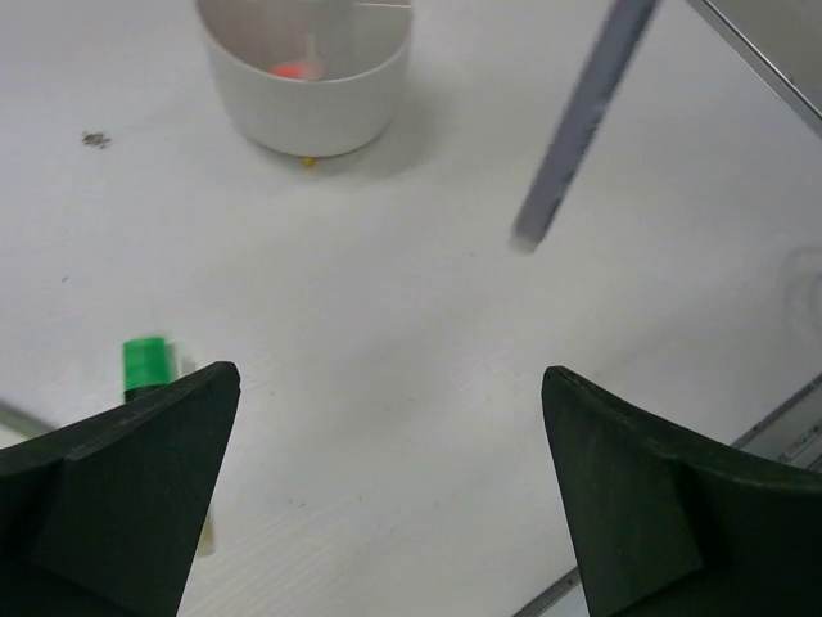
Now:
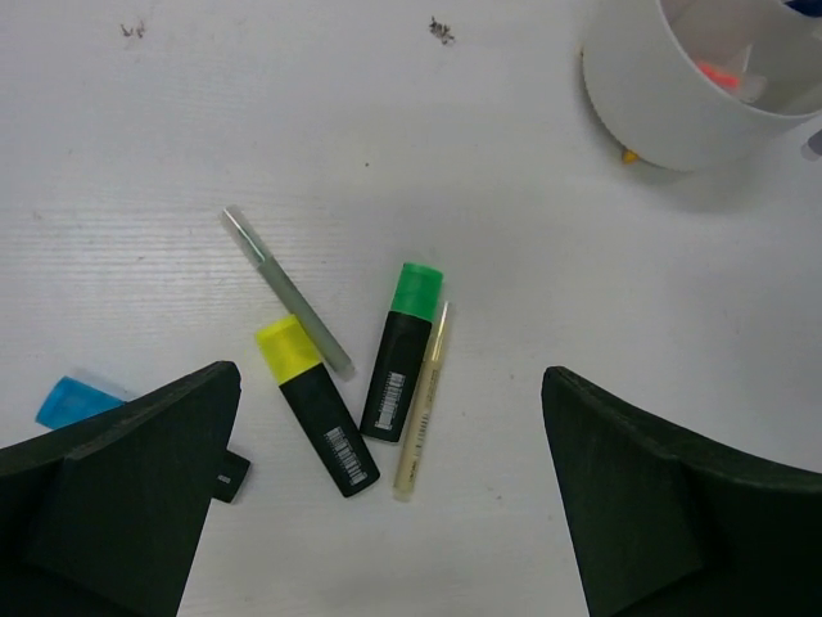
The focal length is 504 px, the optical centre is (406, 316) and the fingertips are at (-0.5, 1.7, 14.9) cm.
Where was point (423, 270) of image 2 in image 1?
[144, 342]
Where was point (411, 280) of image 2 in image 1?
[135, 356]
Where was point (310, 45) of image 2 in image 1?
out of view
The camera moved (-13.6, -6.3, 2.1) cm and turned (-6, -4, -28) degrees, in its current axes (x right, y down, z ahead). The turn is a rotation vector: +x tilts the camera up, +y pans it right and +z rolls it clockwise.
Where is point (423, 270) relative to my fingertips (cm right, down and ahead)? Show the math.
Match in image 1: (144, 342)
Lens distortion: small
With the camera's turn undone = (144, 342) rotated by (6, 4, 28) degrees = (213, 176)
Shift in x = 213 - 423 = -210 px
Pixels from centre = 213 - 406 = -193 px
Depth = (focal length × move right - pixels from centre × move ahead) / shift = (504 × (-13.6) - (-193) × 2.1) / (-210) = (-6854.4 - (-405.3)) / (-210) = -6449.1 / (-210) = 30.7 cm
Right of the camera = (x - centre x) × depth / focal length = (423 - 406) × 30.7 / 504 = 1.0 cm
Down from the camera = (y - centre y) × depth / focal length = (270 - 316) × 30.7 / 504 = -2.8 cm
From the fingertips = (right, down, depth) - fingertips = (1.0, -2.8, 30.7) - (-0.5, 1.7, 14.9) = (1.5, -4.5, 15.8) cm
Between the fingers? no
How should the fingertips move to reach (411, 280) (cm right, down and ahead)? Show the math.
Match in image 1: (135, 356)
Lens distortion: small
With the camera's turn undone = (135, 356) rotated by (6, 4, 28) degrees = (200, 184)
Shift in x = 200 - 411 = -211 px
Pixels from centre = 200 - 406 = -206 px
Depth = (focal length × move right - pixels from centre × move ahead) / shift = (504 × (-13.6) - (-206) × 2.1) / (-211) = (-6854.4 - (-432.6)) / (-211) = -6421.8 / (-211) = 30.4 cm
Right of the camera = (x - centre x) × depth / focal length = (411 - 406) × 30.4 / 504 = 0.3 cm
Down from the camera = (y - centre y) × depth / focal length = (280 - 316) × 30.4 / 504 = -2.2 cm
From the fingertips = (right, down, depth) - fingertips = (0.3, -2.2, 30.4) - (-0.5, 1.7, 14.9) = (0.8, -3.9, 15.5) cm
Between the fingers? no
